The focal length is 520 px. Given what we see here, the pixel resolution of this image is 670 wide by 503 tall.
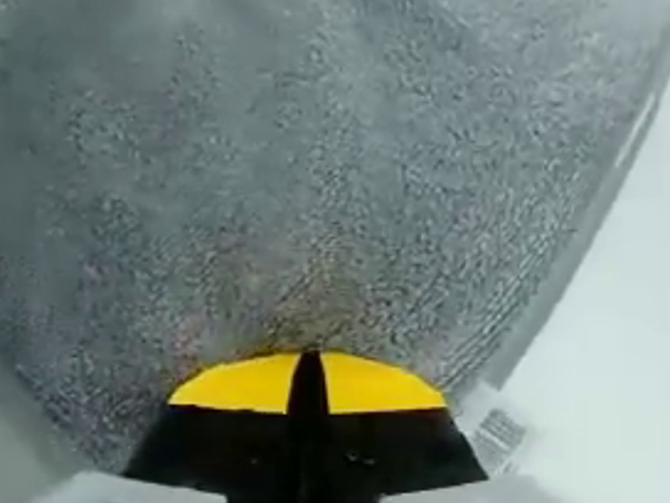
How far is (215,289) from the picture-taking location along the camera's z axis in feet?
0.407

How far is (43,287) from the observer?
0.379 feet

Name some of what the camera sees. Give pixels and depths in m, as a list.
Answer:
- small sewn label (498, 427): 0.141 m

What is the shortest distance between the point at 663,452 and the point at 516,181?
121 mm

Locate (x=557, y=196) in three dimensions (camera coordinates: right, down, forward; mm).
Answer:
(67, -14, 146)

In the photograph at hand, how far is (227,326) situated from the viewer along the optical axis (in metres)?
0.124

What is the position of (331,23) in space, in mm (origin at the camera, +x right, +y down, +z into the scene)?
(0, -64, 137)

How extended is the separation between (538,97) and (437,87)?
3.5 centimetres

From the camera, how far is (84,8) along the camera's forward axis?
124mm

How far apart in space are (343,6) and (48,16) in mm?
88

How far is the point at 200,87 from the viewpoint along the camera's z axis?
128 mm

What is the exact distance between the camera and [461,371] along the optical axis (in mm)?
134

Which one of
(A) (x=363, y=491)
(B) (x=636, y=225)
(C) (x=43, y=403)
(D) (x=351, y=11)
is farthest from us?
(B) (x=636, y=225)

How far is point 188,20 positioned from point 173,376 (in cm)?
9.5

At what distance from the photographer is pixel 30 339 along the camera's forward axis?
0.114 meters

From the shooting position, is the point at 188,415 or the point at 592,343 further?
the point at 592,343

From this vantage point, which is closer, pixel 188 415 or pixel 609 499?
pixel 188 415

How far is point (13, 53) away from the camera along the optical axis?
119 millimetres
